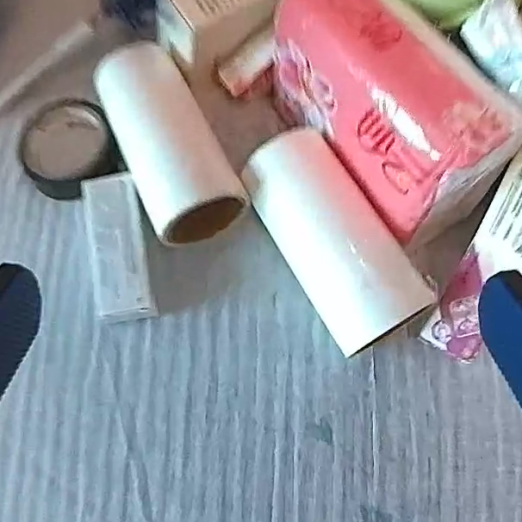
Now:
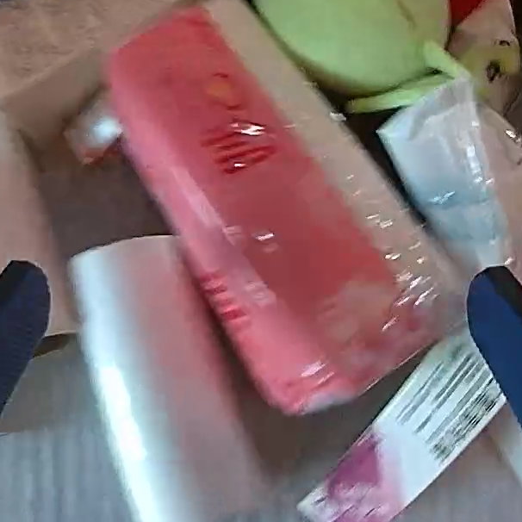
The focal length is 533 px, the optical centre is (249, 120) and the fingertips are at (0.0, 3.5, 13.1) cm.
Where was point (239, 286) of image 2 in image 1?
[387, 116]
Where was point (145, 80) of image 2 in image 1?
[317, 3]
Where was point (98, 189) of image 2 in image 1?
[238, 120]
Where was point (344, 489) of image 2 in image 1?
[454, 306]
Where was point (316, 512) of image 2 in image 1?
[435, 336]
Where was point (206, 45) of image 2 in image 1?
out of view
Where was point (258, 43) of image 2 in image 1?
out of view
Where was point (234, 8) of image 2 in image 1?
out of view
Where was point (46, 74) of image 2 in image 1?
[235, 15]
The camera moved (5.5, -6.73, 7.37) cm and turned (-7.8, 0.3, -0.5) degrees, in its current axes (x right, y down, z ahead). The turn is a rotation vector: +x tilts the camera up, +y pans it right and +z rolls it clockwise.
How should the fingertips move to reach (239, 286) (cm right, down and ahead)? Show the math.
Same point in image 1: (387, 116)
Lens distortion: small
With the camera's turn undone = (387, 116) rotated by (7.8, -0.3, 0.5) degrees = (386, 44)
Parallax in y = 44 - 286 = -242 px
Pixels from centre = 44 - 120 = -76 px
Depth = (focal length * move down - pixels from centre * move ahead) / parallax = (533 * (-6.73) - (-76) * 7.37) / (-242) = (-3587.09 - (-560.12)) / (-242) = -3026.97 / (-242) = 12.5 cm
Right of the camera ~ -0.3 cm
Down from the camera ~ 4.1 cm
Offset = (right, down, depth) - fingertips = (-0.3, 4.1, 12.5) - (0.0, 3.5, 13.1) = (-0.3, 0.6, -0.6) cm
Is that point where the fingertips would close? yes
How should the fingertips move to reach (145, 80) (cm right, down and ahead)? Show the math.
Same point in image 1: (317, 3)
Lens distortion: small
With the camera's turn undone = (317, 3) rotated by (7.8, -0.3, 0.5) degrees = (318, -75)
Parallax in x = 318 - 145 = 173 px
Pixels from centre = 318 - 249 = 69 px
Depth = (focal length * move right - pixels from centre * move ahead) / parallax = (533 * 5.5 - 69 * 7.37) / 173 = (2931.5 - 508.53) / 173 = 2422.97 / 173 = 14.0 cm
Right of the camera = (x - centre x) * depth / focal length = (145 - 249) * 14.0 / 533 = -2.7 cm
Down from the camera = (y - centre y) * depth / focal length = (80 - 120) * 14.0 / 533 = -1.1 cm
Offset = (right, down, depth) - fingertips = (-2.7, -1.1, 14.0) - (0.0, 3.5, 13.1) = (-2.7, -4.6, 0.9) cm
Is that point where the fingertips would close? no
